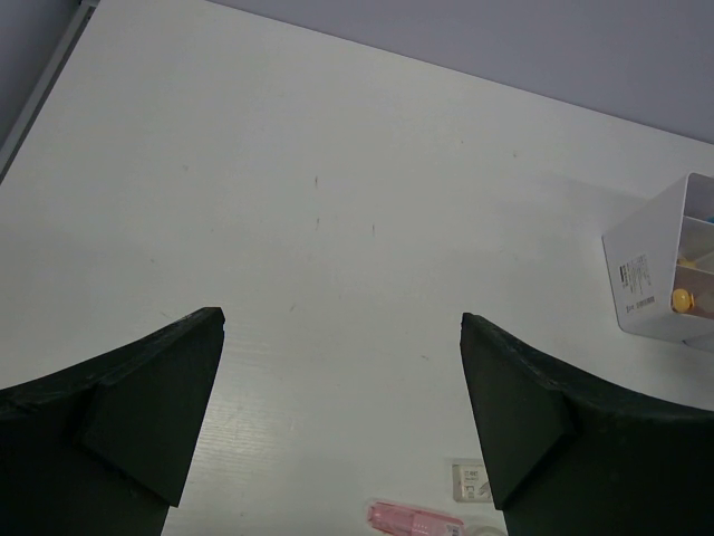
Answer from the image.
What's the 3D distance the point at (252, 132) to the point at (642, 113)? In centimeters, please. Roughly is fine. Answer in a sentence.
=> Measured point to point, the point at (252, 132) and the point at (642, 113) are 64 cm apart.
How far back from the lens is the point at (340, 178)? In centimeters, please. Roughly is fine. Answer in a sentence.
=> In camera coordinates, the point at (340, 178) has a depth of 52 cm.
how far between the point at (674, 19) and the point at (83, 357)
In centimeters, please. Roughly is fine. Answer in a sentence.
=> In the real scene, the point at (674, 19) and the point at (83, 357) are separated by 80 cm, point to point.
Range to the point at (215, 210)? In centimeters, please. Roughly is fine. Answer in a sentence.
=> From the lens, the point at (215, 210) is about 46 cm away.
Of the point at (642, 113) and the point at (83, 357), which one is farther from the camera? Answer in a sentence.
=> Of the point at (83, 357) and the point at (642, 113), the camera is farther from the point at (642, 113).
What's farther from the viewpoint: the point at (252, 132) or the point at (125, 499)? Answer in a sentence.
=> Between the point at (252, 132) and the point at (125, 499), the greater distance from the camera belongs to the point at (252, 132).
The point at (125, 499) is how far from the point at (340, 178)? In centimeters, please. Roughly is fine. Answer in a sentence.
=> The estimated distance from the point at (125, 499) to the point at (340, 178) is 46 cm.
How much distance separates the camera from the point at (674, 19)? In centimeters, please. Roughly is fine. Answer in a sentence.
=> Relative to the camera, the point at (674, 19) sits at a depth of 58 cm.
